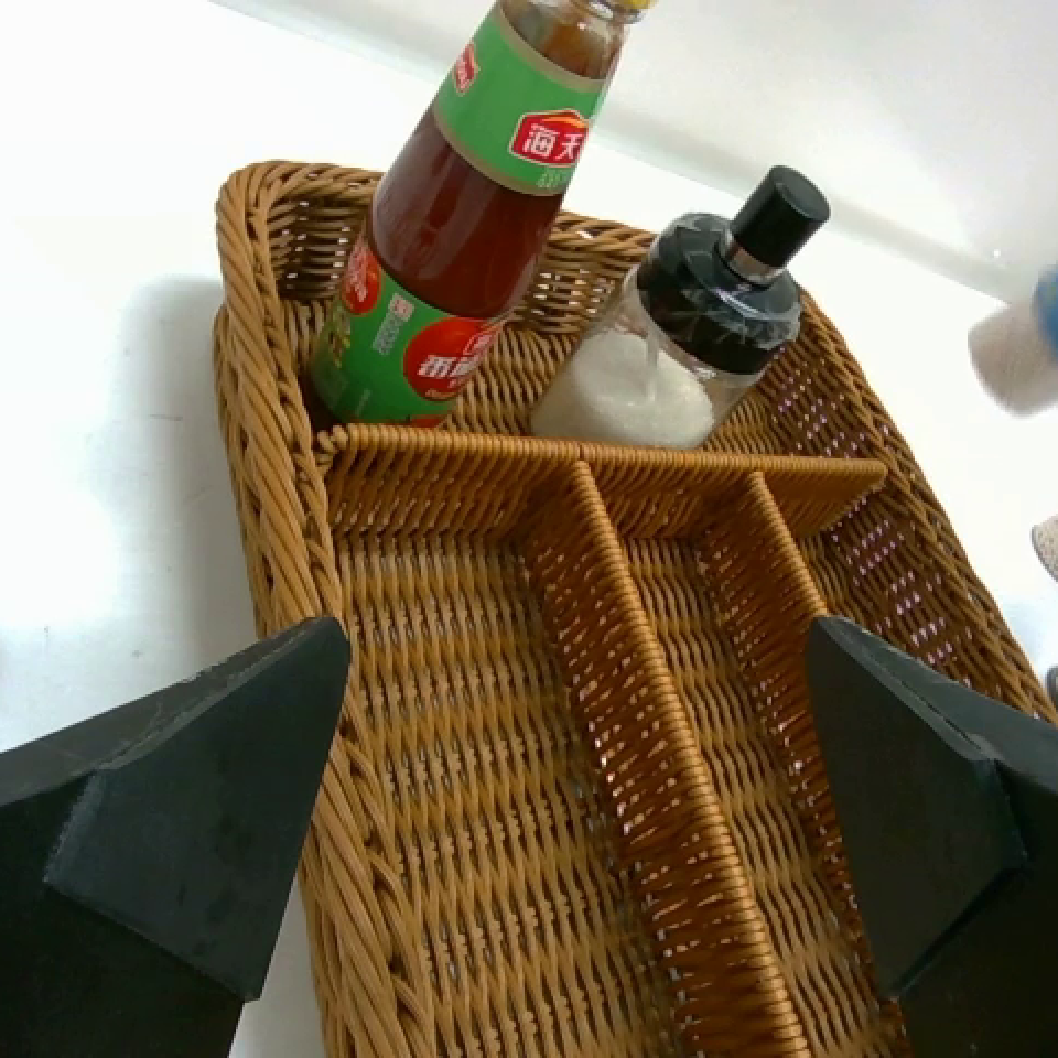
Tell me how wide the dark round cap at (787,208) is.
3.0 cm
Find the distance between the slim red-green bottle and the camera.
24.4 cm
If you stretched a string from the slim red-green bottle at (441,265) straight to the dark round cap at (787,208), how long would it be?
11.2 cm
